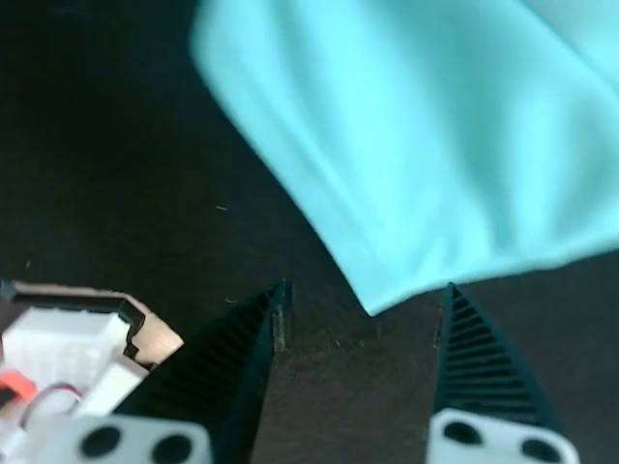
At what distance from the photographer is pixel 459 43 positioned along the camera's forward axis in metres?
0.120

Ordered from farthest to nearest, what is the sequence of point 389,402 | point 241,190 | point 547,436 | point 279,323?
point 389,402
point 241,190
point 279,323
point 547,436

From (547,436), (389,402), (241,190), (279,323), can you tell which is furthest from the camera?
(389,402)

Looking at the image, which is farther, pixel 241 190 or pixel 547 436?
pixel 241 190

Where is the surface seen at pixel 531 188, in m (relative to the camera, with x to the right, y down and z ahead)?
(0.071, -0.012, 0.139)

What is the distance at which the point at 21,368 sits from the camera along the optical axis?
21.9cm

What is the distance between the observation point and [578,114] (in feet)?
0.411

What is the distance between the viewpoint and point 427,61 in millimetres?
124

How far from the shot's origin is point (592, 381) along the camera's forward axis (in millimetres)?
180

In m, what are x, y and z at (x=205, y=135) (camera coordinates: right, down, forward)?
(-0.033, -0.030, 0.147)

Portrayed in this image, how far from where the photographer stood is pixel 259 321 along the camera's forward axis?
0.370 ft

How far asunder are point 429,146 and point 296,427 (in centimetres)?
16.5

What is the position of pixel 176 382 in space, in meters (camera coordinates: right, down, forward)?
(-0.026, 0.032, 0.089)

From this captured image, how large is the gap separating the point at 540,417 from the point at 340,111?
9.5 centimetres

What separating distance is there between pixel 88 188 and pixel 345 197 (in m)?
0.096

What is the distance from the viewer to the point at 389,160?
0.466 feet

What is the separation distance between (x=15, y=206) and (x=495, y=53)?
0.590ft

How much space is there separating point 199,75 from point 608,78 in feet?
0.382

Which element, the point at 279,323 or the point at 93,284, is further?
the point at 93,284

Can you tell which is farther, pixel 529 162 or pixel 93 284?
pixel 93 284

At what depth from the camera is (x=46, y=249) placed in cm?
18.6

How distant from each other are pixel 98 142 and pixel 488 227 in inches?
5.41

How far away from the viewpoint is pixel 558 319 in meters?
0.165
